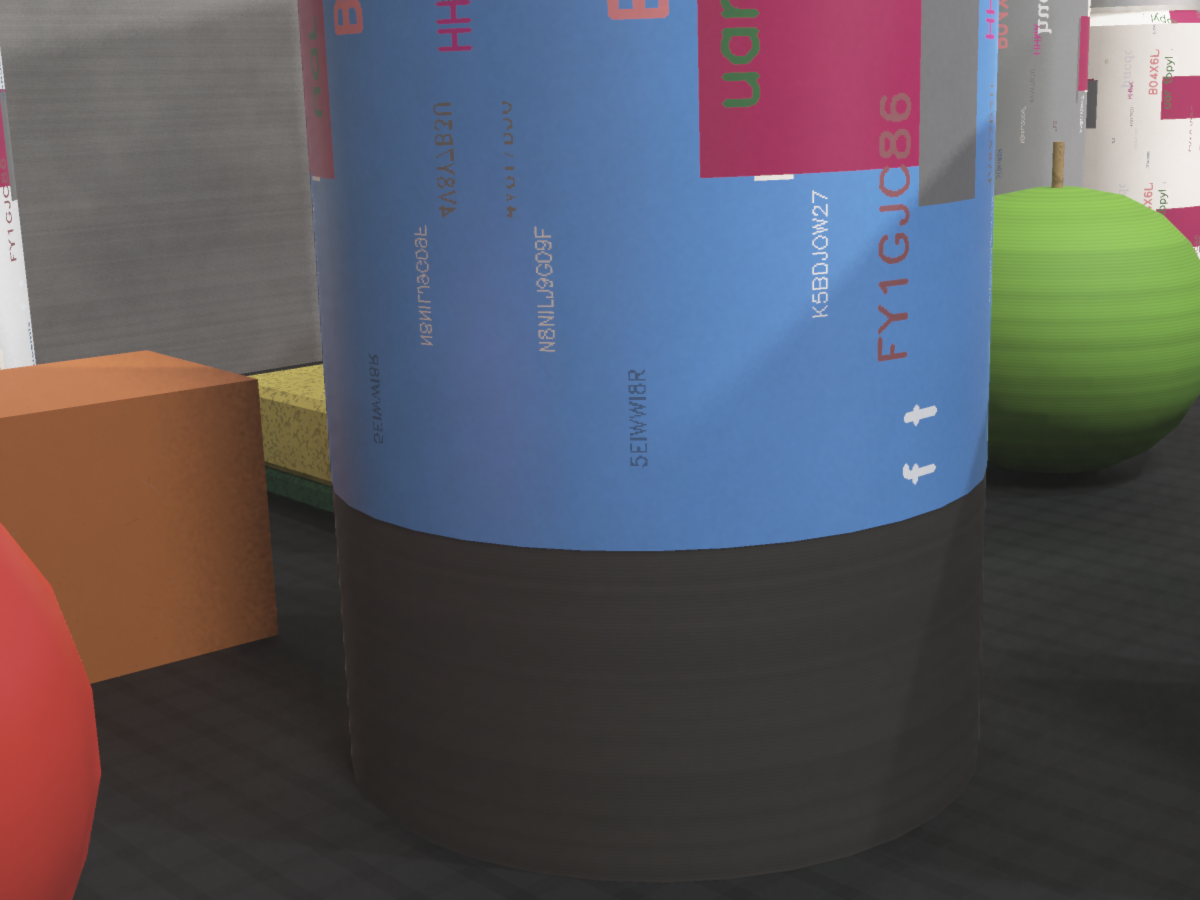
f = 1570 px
* **depth at point x=938, y=604:** 19 cm.
* **point x=895, y=281 z distance from camera:** 17 cm.
* **point x=606, y=311 depth (from camera):** 17 cm.
